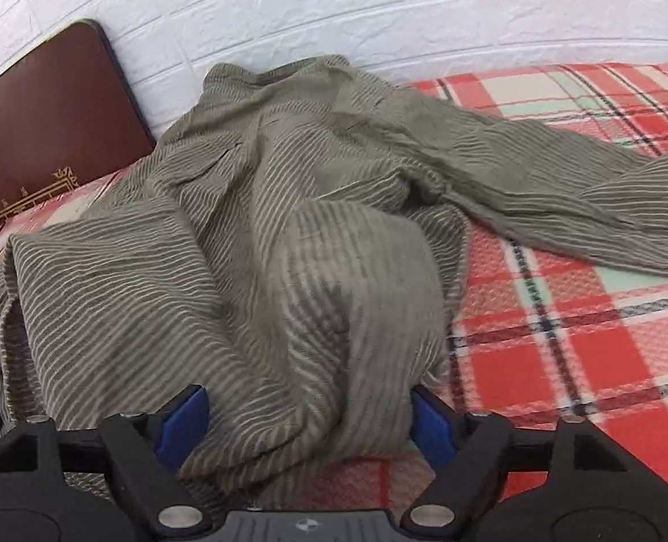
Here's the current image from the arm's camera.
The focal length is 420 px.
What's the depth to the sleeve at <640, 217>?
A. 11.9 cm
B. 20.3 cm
B
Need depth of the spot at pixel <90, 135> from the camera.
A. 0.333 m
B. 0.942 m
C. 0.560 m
C
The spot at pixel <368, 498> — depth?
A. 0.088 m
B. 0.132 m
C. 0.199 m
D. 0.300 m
B
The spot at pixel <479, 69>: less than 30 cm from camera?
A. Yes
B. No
B
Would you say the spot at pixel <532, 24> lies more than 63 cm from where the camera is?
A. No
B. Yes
A
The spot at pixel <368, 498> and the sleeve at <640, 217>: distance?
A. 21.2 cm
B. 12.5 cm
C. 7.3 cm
A
